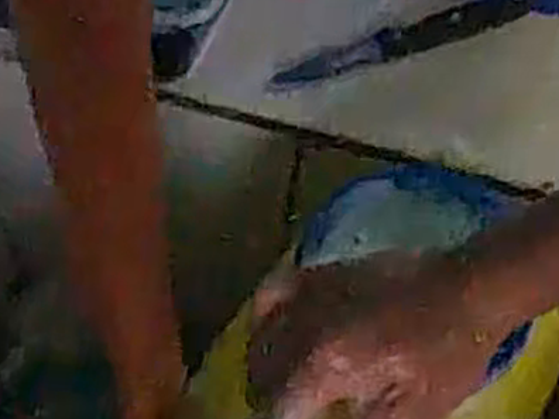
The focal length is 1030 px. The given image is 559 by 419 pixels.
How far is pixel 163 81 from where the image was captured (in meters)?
0.625

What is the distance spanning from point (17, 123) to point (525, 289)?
1.023ft

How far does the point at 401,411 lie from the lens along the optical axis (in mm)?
458

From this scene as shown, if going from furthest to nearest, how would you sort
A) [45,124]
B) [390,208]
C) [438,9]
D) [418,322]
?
[438,9]
[45,124]
[390,208]
[418,322]

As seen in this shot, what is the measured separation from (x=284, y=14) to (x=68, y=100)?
0.153 m

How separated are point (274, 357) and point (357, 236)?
3.24 inches

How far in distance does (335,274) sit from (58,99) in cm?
21.7

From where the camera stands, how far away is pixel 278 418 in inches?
18.28

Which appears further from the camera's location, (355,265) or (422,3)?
(422,3)

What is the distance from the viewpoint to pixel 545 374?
0.536m

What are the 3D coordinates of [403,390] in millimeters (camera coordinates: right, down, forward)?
(54, 79, 456)

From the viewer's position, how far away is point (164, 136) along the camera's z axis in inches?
25.07

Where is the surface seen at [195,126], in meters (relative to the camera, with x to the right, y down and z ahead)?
(-0.052, -0.052, 0.635)

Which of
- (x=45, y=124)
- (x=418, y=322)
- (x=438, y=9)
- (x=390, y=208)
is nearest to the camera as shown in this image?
(x=418, y=322)

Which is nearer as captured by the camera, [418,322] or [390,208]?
[418,322]

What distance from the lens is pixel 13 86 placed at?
59.9 centimetres

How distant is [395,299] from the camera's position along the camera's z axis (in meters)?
0.481

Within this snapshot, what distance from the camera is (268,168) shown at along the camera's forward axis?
643 mm

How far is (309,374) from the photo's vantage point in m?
0.469

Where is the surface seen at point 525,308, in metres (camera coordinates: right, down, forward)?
(0.109, 0.044, 0.470)

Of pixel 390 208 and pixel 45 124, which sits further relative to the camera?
pixel 45 124

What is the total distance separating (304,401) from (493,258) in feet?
0.357
